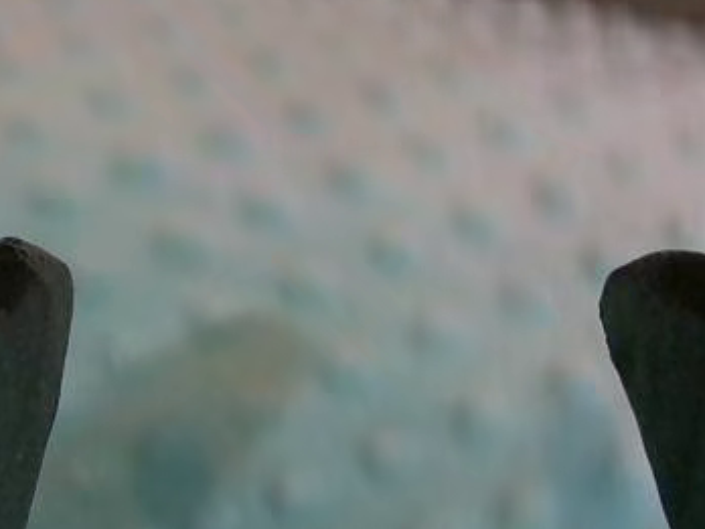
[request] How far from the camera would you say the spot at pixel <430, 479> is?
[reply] It's roughly 146 mm from the lens.
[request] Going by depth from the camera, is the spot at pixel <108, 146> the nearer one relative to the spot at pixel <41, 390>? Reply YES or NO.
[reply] NO
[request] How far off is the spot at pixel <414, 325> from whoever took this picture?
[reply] It's roughly 154 mm from the lens.
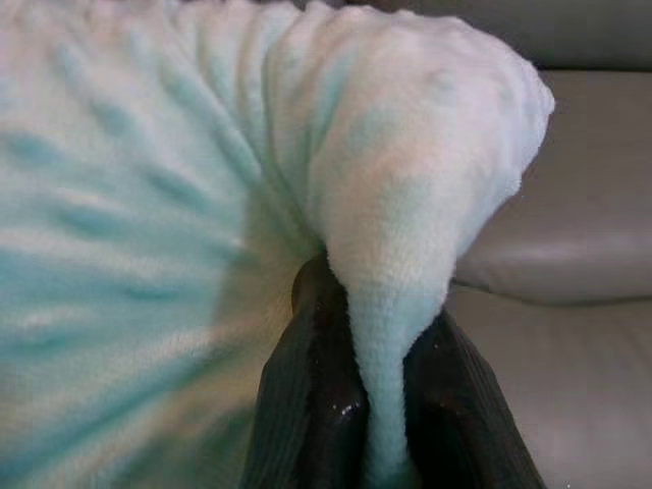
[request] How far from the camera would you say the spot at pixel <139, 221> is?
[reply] It's roughly 99 mm from the lens.
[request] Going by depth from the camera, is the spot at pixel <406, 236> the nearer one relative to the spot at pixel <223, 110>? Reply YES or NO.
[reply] YES
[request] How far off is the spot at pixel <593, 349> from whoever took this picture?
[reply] It's roughly 334 mm from the lens.
